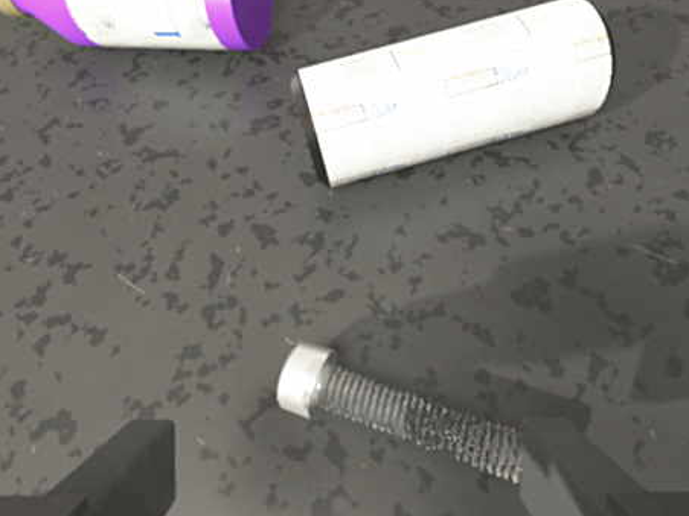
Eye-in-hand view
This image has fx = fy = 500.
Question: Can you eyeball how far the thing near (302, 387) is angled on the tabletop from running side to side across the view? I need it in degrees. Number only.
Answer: 22

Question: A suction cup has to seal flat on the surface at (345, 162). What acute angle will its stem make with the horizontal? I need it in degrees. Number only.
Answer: 8

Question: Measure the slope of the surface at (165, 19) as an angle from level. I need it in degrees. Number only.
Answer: 84

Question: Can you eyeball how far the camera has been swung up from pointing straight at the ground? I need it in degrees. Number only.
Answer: 31

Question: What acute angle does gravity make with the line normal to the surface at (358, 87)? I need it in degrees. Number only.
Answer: 19

